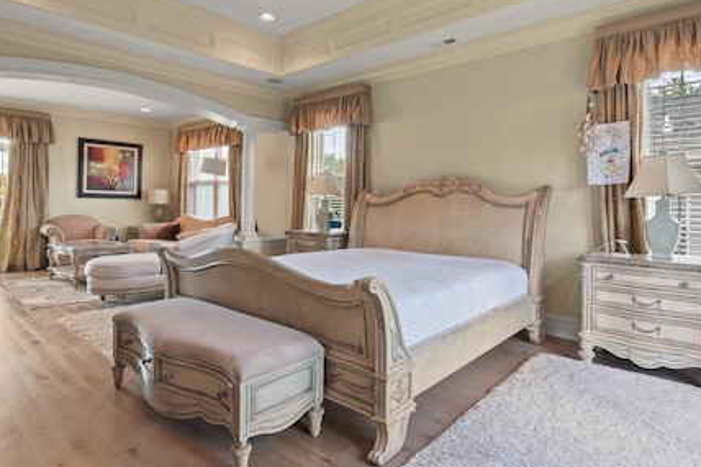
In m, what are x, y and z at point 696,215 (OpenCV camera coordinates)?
(2.53, -0.14, 2.98)

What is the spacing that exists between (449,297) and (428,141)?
2360 mm

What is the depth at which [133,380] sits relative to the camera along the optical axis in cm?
282

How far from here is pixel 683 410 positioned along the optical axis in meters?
2.32

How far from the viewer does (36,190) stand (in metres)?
7.28

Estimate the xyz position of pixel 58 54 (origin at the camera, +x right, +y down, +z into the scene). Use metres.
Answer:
(-2.61, -1.61, 3.78)

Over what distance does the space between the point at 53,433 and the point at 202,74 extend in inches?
151

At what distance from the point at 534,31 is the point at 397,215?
6.79 feet

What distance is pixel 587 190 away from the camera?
11.0 feet

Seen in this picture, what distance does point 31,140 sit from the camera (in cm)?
710

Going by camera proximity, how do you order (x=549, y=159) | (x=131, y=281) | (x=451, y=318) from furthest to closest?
(x=131, y=281) → (x=549, y=159) → (x=451, y=318)

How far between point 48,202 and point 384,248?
6429 mm

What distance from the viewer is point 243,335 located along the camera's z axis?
204cm

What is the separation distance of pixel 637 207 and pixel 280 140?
4.44 meters

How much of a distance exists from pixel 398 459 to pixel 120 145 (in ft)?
27.1

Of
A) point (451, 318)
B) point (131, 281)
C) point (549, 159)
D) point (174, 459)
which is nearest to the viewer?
point (174, 459)

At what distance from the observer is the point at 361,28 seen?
4.03 m

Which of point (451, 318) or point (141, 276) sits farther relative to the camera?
point (141, 276)

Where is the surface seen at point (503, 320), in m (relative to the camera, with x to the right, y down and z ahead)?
(1.09, 0.61, 3.00)

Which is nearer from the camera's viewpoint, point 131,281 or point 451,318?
point 451,318

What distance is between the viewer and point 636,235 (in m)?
3.11

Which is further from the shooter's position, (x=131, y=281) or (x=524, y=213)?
(x=131, y=281)

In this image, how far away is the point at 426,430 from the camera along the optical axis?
2223 mm
